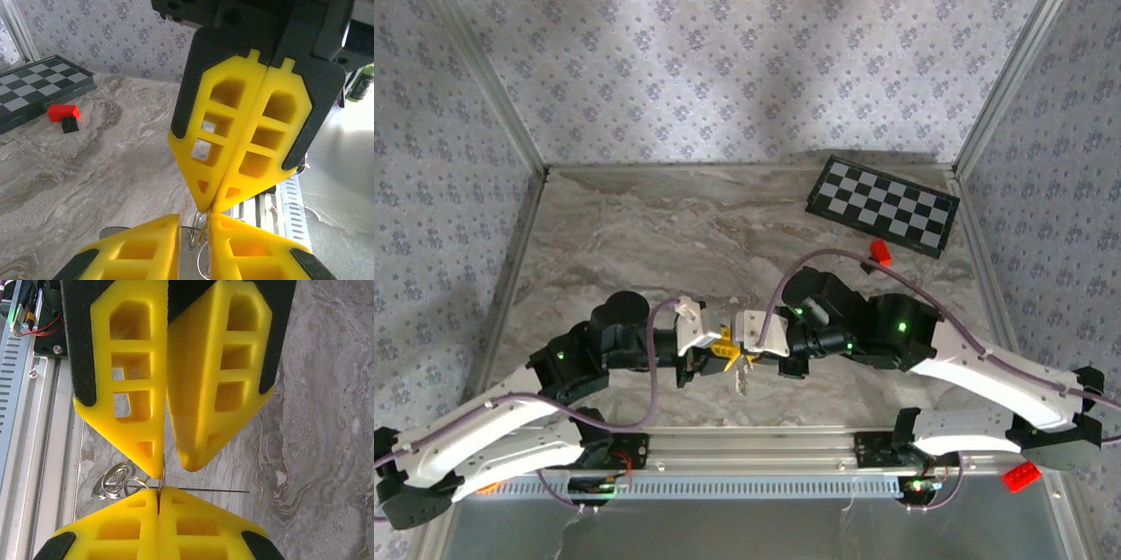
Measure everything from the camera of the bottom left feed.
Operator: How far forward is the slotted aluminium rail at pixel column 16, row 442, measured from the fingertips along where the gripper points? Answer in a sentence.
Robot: Depth-wise, along the approach, the slotted aluminium rail at pixel column 16, row 442 lies in front of the fingers by 225 millimetres.
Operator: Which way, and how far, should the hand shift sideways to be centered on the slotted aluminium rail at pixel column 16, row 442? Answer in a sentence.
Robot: The lateral shift required before the jaws line up with the slotted aluminium rail at pixel column 16, row 442 is 181 millimetres left.
